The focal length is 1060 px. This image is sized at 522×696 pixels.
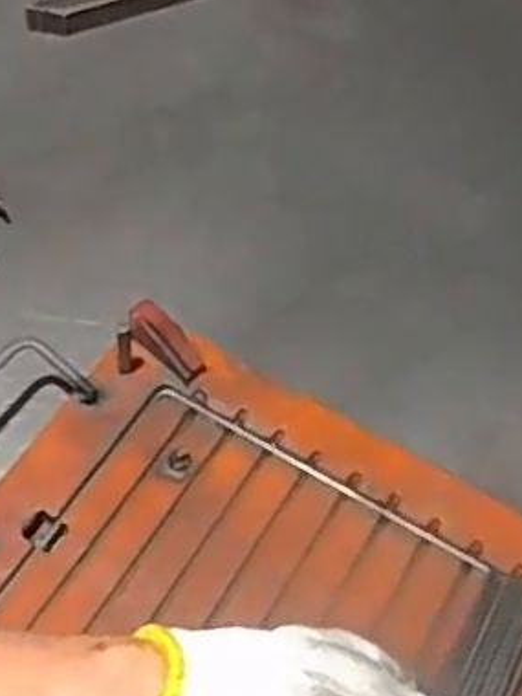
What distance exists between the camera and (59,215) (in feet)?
1.93

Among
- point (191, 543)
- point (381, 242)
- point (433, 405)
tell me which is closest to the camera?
point (191, 543)

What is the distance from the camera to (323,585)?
470mm

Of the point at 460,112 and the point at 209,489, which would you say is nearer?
the point at 209,489

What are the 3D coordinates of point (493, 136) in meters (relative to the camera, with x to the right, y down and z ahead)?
(0.144, -0.131, 0.654)

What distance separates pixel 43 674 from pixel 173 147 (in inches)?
14.39

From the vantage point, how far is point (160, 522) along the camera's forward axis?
0.48 m

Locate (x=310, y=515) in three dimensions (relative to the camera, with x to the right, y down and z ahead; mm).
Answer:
(22, 74, 485)

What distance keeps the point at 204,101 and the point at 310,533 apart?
29.3 cm

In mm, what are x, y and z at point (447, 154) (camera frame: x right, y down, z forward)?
(114, -118, 645)

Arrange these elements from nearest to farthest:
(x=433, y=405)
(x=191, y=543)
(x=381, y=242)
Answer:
(x=191, y=543) < (x=433, y=405) < (x=381, y=242)

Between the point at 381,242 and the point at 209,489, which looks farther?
the point at 381,242

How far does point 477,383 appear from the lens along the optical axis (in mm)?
541

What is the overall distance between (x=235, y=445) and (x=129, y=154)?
20.6 centimetres

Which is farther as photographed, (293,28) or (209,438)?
(293,28)

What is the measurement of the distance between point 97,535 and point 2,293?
153mm

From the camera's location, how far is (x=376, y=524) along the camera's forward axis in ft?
1.59

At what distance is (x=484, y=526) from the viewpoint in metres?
0.48

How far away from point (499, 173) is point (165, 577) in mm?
325

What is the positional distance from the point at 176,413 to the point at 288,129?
220 millimetres

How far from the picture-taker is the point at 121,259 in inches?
22.43

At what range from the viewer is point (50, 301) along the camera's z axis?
1.816 feet

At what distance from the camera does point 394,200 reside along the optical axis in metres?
0.62
